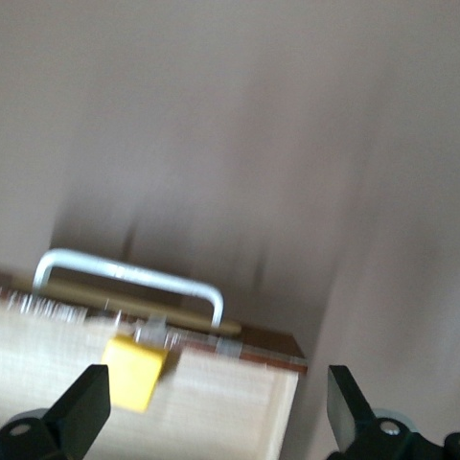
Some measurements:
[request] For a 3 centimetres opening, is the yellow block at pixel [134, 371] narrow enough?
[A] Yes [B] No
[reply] [B] No
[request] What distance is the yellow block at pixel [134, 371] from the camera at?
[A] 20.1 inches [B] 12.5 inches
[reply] [B] 12.5 inches
